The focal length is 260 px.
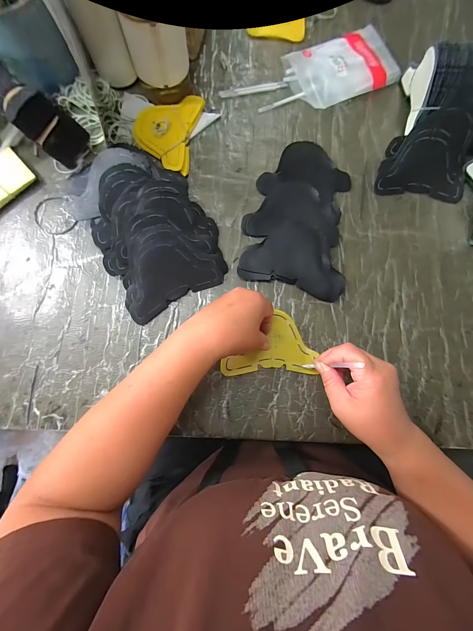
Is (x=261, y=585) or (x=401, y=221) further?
(x=401, y=221)

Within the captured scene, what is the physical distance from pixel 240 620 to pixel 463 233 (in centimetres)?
52.3

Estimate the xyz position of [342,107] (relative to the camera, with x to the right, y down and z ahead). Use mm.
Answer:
(173, -339, 420)

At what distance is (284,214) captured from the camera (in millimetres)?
381

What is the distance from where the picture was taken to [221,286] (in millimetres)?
372

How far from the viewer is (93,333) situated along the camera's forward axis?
0.352 metres

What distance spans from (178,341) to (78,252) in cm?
23.3

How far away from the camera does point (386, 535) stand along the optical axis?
196 mm

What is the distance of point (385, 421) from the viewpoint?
0.831ft

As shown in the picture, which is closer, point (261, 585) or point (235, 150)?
point (261, 585)

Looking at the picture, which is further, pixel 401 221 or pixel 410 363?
pixel 401 221

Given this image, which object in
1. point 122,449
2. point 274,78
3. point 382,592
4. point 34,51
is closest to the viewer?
point 382,592

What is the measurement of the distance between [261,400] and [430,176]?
0.422 m

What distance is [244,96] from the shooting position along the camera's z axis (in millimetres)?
420

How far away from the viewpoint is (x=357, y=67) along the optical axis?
1.331 ft

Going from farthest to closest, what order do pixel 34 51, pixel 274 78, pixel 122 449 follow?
1. pixel 274 78
2. pixel 34 51
3. pixel 122 449

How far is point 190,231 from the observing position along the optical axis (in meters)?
0.360

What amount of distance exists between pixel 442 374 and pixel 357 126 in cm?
40.4

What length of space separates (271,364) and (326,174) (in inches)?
11.87

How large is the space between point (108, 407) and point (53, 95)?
45.5cm

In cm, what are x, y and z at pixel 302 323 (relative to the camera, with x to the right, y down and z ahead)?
(9.3, 1.1, 36.5)

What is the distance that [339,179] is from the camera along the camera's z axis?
401 mm

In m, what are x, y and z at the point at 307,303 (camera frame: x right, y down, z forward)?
(0.102, -0.018, 0.370)
